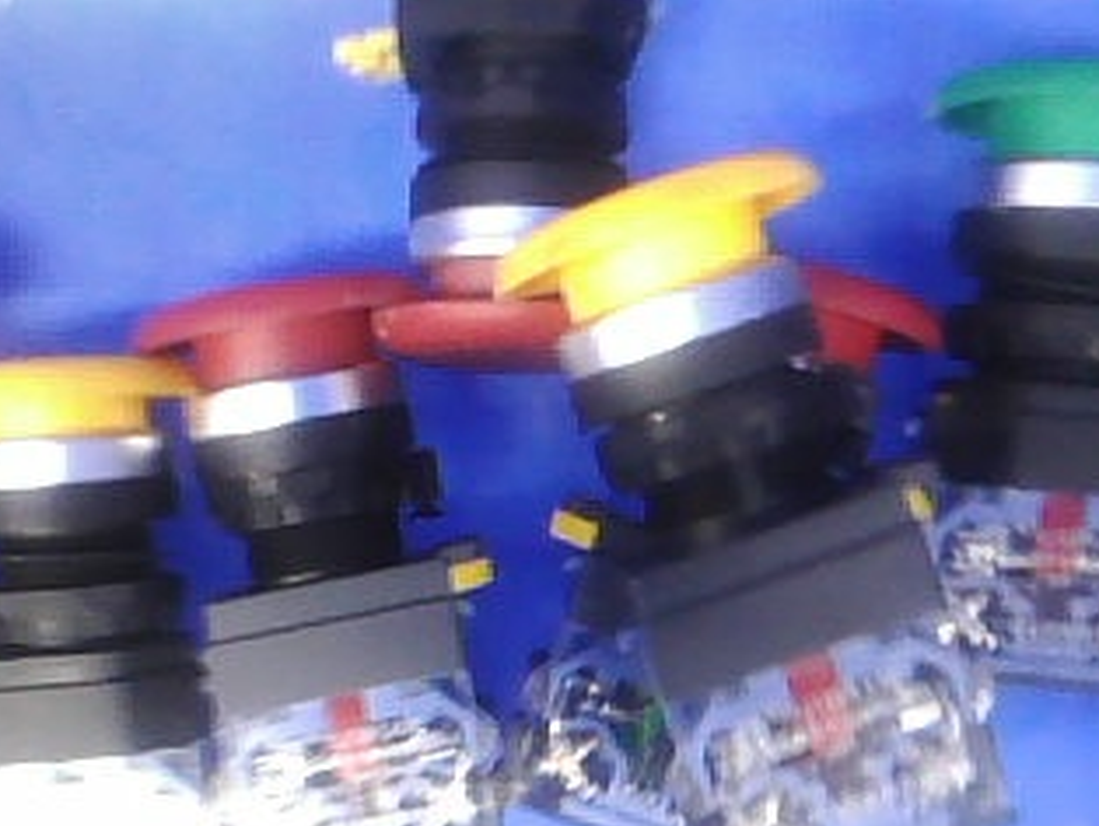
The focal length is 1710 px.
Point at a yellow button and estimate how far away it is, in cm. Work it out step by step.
Pixel: (680, 229)
Endpoints: (503, 294), (819, 180)
Span in pixels = sqrt((819 - 503)**2 + (294 - 180)**2) = 336 px
True span ~ 3.8 cm
Distance = focal length * true span / span in pixels = 1710 * 3.8 / 336 = 19.3 cm
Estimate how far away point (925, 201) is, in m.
0.244
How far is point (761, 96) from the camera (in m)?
0.245
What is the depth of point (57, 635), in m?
0.218
